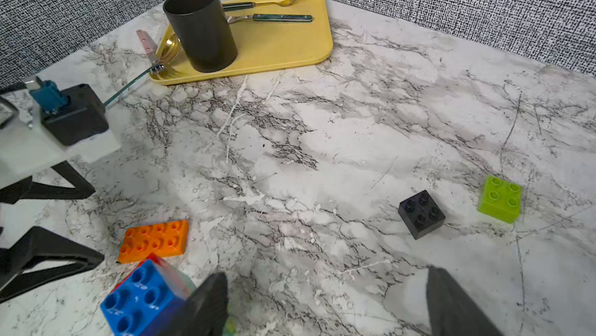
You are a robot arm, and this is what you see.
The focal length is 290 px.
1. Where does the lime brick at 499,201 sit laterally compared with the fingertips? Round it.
right 7 inches
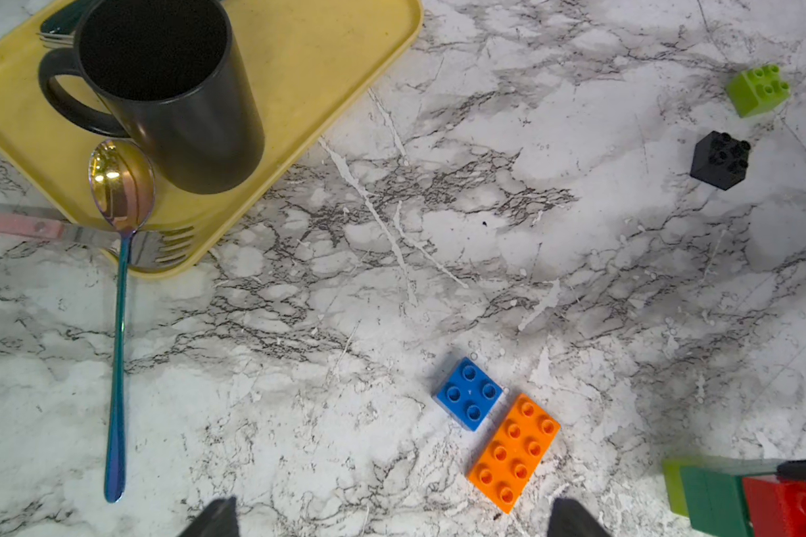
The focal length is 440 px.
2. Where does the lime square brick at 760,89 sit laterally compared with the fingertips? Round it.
right 12 inches
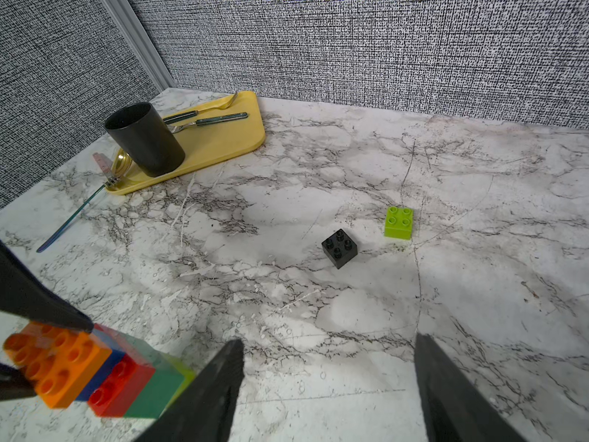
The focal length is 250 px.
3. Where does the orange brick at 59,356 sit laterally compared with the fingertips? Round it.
left 6 inches
